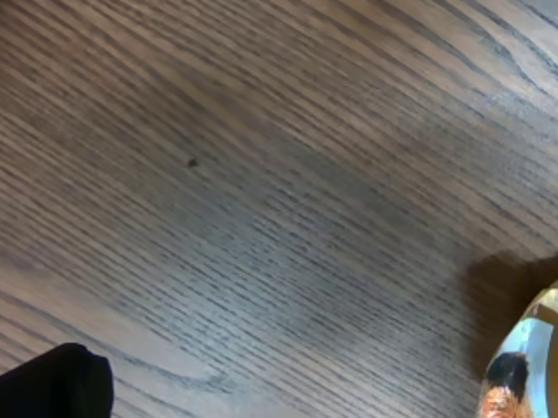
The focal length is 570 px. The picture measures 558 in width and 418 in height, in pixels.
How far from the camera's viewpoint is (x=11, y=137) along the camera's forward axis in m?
0.21

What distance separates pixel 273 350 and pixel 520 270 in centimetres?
9.3

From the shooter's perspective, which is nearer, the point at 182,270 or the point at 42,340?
the point at 182,270

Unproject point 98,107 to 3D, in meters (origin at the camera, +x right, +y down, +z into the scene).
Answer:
(-0.059, -0.034, 0.202)

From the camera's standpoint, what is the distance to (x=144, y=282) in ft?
0.71

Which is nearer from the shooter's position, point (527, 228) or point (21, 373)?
point (21, 373)

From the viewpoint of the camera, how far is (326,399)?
0.21 metres

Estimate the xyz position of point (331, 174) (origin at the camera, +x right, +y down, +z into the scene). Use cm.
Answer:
(1.8, -1.2, 19.0)

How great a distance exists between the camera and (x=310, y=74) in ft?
0.60

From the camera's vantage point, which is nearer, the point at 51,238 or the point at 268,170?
the point at 268,170

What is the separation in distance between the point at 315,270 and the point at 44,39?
119mm

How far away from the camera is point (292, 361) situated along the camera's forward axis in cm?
21.3

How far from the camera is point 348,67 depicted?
0.18 meters

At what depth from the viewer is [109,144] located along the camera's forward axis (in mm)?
205

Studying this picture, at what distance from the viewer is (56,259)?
223mm

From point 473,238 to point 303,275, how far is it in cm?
6.0

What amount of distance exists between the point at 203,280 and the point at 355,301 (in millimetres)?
55

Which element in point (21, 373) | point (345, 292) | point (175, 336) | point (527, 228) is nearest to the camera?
point (21, 373)

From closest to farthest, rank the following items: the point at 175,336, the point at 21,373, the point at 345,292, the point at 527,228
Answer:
the point at 21,373
the point at 527,228
the point at 345,292
the point at 175,336

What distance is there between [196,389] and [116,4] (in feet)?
0.46

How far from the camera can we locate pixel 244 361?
21.8 centimetres

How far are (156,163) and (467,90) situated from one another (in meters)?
0.11

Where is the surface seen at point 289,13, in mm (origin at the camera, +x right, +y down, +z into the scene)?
(4, -62, 178)
